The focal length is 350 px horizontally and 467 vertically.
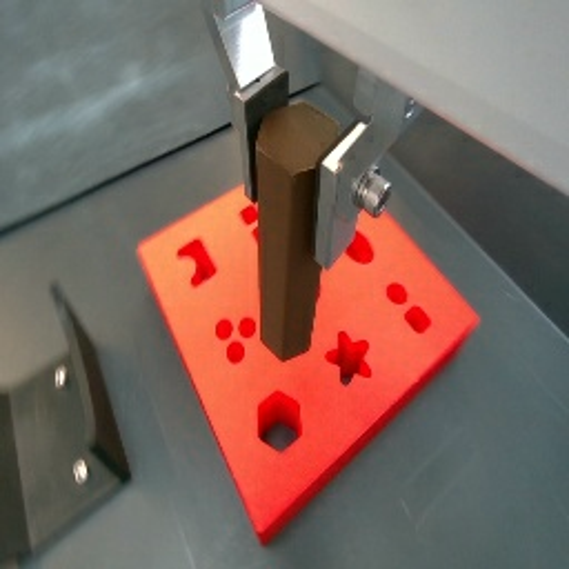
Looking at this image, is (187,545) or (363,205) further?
(187,545)

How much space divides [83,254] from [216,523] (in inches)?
10.77

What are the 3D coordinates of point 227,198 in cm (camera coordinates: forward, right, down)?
(36.9, -5.3, -6.8)

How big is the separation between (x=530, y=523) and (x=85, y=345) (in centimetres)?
38.4

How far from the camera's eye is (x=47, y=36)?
0.41 metres

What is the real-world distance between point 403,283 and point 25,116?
0.45 m

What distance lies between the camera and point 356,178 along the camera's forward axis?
0.12 metres

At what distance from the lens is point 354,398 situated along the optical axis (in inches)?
10.53

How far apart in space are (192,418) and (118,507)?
0.08 meters

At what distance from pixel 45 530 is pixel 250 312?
0.657 ft

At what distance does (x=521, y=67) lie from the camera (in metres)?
0.06

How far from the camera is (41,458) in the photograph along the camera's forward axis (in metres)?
0.29

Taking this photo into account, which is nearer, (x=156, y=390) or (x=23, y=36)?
(x=156, y=390)

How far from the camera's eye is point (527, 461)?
0.29 metres

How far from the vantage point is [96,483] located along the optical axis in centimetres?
27.8

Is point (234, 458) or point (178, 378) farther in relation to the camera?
point (178, 378)

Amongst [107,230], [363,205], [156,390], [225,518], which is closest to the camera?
[363,205]

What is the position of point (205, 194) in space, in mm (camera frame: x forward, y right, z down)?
(442, -92, -86)

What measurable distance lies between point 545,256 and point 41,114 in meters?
0.57

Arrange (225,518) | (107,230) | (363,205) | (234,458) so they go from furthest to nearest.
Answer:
(107,230) → (225,518) → (234,458) → (363,205)

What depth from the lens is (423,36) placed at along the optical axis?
0.213ft

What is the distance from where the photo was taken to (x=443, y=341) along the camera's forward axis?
0.953 ft

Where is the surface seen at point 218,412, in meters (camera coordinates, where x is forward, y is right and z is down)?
(0.262, -0.045, 0.073)
